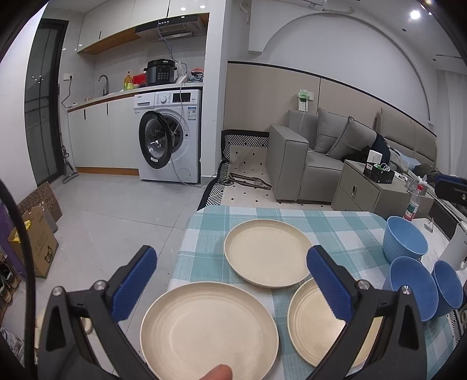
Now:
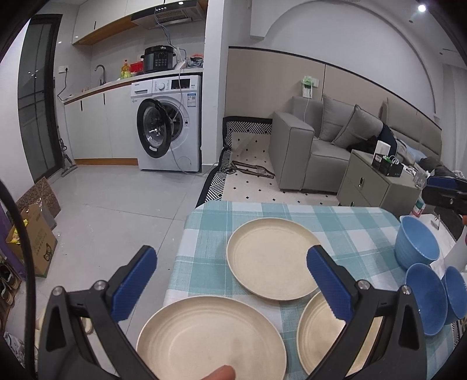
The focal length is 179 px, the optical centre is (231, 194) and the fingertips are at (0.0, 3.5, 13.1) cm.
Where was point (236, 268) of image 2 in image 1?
[233, 261]
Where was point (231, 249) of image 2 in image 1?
[228, 245]
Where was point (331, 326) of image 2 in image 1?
[318, 308]
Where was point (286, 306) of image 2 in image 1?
[278, 293]
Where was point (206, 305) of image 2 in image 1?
[205, 291]
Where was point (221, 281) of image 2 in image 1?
[219, 272]
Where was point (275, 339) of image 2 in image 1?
[268, 322]
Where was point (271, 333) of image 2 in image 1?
[265, 317]
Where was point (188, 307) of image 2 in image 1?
[189, 292]
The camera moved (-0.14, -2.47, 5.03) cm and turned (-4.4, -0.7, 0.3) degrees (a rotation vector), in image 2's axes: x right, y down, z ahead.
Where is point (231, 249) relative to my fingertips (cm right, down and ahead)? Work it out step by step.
Same point in image 1: (228, 245)
Lens distortion: small
With the camera's turn undone = (228, 245) rotated by (4.4, 0.7, -0.3) degrees = (230, 230)
Disparity in y = 230 - 249 = -19 px
Pixels from centre = 230 - 194 = 36 px
Depth = (focal length · move down - pixels from centre · move ahead) / disparity = (179 · (-2.47) - 36 · 5.03) / (-19) = (-442.13 - 181.08) / (-19) = -623.21 / (-19) = 32.8 cm
Right of the camera ≈ 0.0 cm
Down from the camera ≈ 10.5 cm
From the fingertips = (right, down, depth) - fingertips = (0.0, 10.5, 32.8) - (0.0, 3.5, 13.1) = (0.0, 7.0, 19.7) cm
Between the fingers? no
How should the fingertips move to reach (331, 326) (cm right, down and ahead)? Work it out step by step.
Same point in image 1: (318, 308)
Lens distortion: too large to triangulate
Depth by eye ≈ 19.4 cm
Right of the camera ≈ 16.0 cm
Down from the camera ≈ 21.3 cm
From the fingertips = (right, down, depth) - fingertips = (16.0, 21.3, 19.4) - (0.0, 3.5, 13.1) = (16.0, 17.8, 6.3) cm
Between the fingers? no
